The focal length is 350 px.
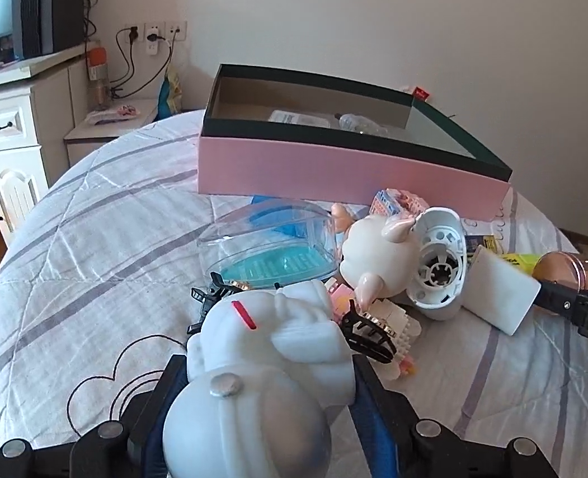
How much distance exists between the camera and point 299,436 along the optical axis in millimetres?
68

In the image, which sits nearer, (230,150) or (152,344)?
(152,344)

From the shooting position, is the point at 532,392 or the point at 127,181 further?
the point at 127,181

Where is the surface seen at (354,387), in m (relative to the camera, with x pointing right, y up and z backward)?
(0.019, -0.045, -0.097)

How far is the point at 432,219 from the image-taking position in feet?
0.591

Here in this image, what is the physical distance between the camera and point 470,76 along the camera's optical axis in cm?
138.7

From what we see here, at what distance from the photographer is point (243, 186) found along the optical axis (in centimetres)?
25.6

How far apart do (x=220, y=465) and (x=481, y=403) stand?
0.148 metres

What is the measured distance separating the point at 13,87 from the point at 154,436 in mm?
1110

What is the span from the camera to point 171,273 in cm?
17.9

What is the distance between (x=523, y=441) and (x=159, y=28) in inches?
59.33

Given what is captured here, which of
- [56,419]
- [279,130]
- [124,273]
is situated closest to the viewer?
[56,419]

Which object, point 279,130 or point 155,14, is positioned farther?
point 155,14

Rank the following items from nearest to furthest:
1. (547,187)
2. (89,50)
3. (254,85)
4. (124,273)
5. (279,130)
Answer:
(124,273)
(279,130)
(254,85)
(89,50)
(547,187)

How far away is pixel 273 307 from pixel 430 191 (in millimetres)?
229

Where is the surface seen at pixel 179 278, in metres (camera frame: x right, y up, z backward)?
(-0.062, -0.021, -0.178)

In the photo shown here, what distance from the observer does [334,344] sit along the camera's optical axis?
0.095 meters

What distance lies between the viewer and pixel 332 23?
1211 millimetres

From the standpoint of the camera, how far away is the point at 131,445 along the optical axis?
0.062 metres

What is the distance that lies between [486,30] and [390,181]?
161.6cm

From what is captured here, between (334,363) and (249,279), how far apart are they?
0.311ft

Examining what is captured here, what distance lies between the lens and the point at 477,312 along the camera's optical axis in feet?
0.646

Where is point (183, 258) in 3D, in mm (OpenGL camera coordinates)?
(-64, -11, -191)
